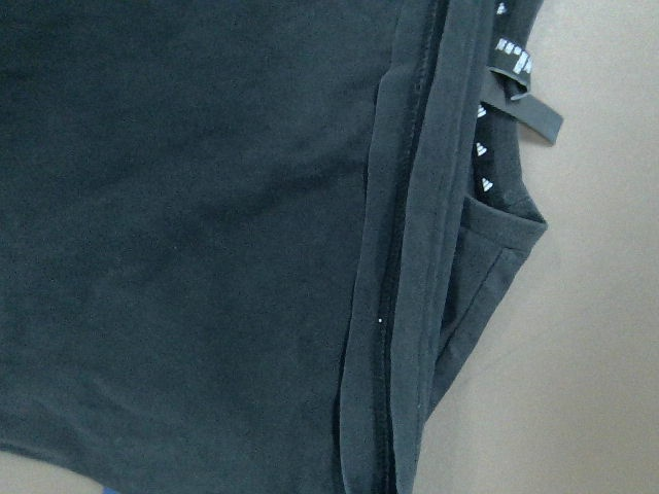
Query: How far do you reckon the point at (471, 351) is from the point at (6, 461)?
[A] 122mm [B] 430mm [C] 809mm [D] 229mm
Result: D
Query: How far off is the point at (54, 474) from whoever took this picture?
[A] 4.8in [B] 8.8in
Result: B
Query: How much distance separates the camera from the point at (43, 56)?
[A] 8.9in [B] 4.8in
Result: A
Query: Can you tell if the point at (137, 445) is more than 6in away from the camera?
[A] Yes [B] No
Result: A
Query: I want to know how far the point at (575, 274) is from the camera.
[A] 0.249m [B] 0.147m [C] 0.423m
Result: A
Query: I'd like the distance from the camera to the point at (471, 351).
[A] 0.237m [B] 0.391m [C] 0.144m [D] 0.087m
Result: A
